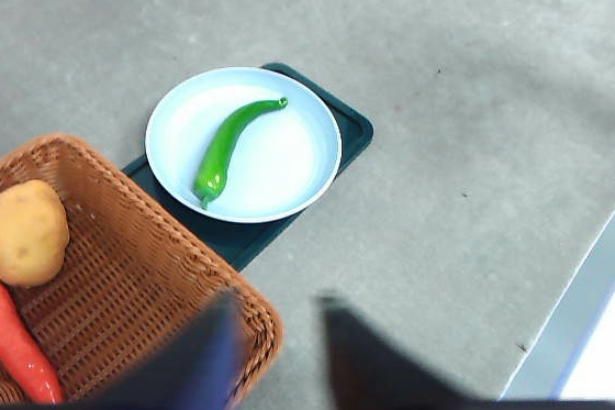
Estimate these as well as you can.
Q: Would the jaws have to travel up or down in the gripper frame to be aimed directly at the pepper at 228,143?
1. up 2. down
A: 2
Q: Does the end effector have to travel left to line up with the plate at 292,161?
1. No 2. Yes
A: 1
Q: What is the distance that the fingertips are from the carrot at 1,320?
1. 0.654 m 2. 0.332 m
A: 2
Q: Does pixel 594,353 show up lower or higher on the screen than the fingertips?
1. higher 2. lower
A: 2
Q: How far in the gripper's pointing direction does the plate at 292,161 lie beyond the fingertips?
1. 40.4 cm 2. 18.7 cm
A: 1
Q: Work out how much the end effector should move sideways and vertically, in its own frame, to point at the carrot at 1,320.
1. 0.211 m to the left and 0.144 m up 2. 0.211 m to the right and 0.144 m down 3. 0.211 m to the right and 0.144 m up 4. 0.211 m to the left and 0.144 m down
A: 4
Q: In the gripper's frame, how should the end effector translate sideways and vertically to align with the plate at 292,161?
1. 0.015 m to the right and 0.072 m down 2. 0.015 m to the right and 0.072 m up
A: 1
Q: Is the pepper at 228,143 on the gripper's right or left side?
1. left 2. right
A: 1
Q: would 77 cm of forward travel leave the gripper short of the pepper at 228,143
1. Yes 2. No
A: 2
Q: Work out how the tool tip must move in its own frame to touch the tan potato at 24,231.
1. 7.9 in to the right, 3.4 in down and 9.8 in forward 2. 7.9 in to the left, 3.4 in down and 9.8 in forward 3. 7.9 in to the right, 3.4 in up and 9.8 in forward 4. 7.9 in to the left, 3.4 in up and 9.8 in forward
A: 2
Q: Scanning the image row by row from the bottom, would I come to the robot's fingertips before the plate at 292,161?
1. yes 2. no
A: 1
